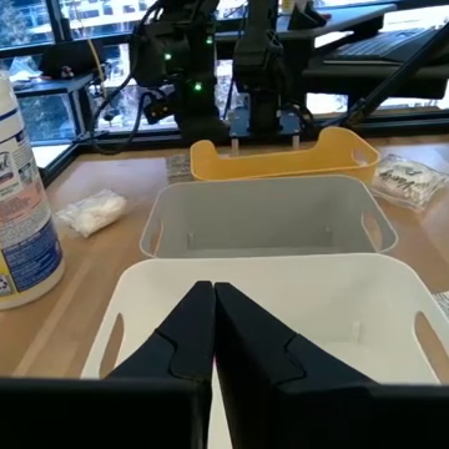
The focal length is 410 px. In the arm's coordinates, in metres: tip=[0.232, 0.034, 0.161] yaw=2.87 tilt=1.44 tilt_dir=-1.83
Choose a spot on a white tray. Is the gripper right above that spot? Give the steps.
White tray: pixel (348, 298)
Spot straight below the gripper: below the image
Gap right in the image ≈ 0.104 m
Gap up in the image ≈ 0.146 m
Image right, in the arm's axes = (cos(yaw), sin(yaw)) = (cos(2.87), sin(2.87)) = (-0.963, 0.268)
Image up, in the arm's axes = (-sin(yaw), cos(yaw)) = (-0.268, -0.963)
Move = gap right × image right + gap up × image up = 0.104 × (-0.963, 0.268) + 0.146 × (-0.268, -0.963) = (-0.139, -0.113) m
New position = tip + move = (0.232, 0.034) + (-0.139, -0.113) = (0.093, -0.079) m
Distance to move = √((-0.139)² + (-0.113)²) = 0.179 m
Lined up (within 0.02 m)? 0.179 ≥ 0.02, so no
